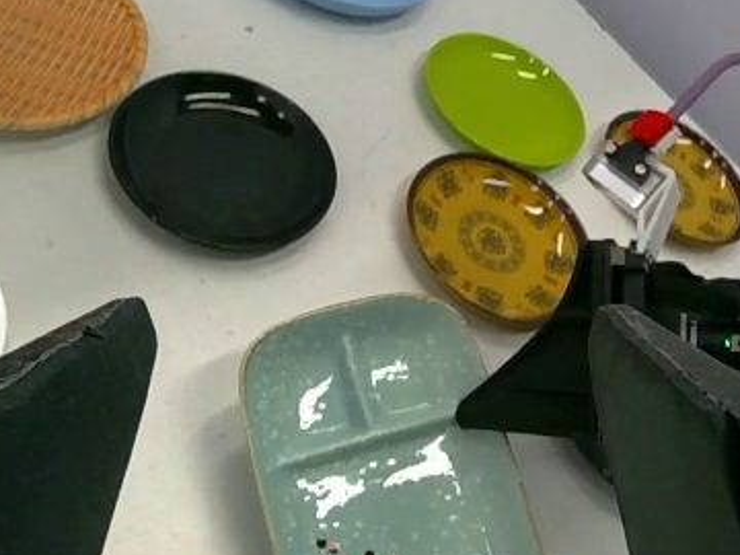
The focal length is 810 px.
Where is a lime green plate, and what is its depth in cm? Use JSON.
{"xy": [496, 93], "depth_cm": 70.0}
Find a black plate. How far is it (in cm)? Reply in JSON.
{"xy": [216, 155], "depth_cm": 54.1}
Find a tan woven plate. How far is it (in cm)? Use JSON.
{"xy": [25, 38], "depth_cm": 53.4}
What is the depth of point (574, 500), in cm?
49.9
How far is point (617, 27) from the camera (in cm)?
89.8
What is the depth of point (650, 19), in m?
0.866
